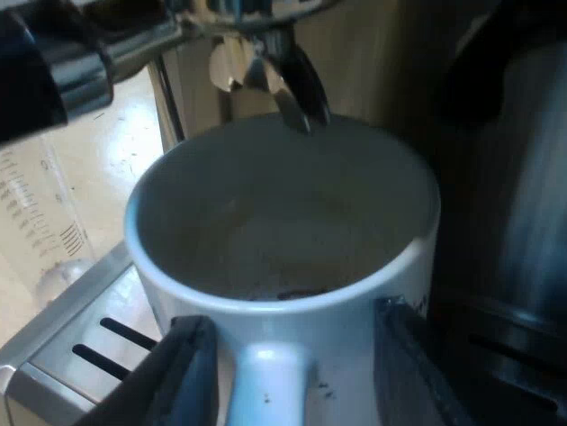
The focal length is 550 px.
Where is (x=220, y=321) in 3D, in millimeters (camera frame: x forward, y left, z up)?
(124, 14, -25)

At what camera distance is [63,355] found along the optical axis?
226mm

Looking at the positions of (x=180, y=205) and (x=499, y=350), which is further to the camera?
(x=499, y=350)

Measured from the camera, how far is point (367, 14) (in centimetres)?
17.4

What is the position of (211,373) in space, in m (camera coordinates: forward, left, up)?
(0.115, 0.015, -0.034)

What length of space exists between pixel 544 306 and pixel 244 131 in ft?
0.433

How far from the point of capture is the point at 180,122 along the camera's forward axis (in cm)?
24.7

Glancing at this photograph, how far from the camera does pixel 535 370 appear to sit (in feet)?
0.666

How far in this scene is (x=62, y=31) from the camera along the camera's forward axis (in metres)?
0.114

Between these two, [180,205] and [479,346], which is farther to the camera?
[479,346]

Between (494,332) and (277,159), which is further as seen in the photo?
(494,332)

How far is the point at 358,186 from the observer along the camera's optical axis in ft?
0.619

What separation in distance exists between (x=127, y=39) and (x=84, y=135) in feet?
1.216

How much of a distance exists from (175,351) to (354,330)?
44mm

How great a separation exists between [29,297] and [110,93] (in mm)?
248

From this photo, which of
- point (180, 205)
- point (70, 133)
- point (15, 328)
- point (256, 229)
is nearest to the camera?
point (180, 205)

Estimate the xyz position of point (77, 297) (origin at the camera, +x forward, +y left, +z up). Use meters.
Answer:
(0.252, 0.093, -0.038)

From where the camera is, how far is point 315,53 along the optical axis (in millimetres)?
192

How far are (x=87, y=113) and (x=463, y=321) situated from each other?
0.167 metres

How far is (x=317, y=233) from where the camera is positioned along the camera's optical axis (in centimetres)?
20.4

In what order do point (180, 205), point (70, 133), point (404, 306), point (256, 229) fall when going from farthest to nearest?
point (70, 133), point (256, 229), point (180, 205), point (404, 306)

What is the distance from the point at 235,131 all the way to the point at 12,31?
8.1 centimetres

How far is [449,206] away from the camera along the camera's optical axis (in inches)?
8.07
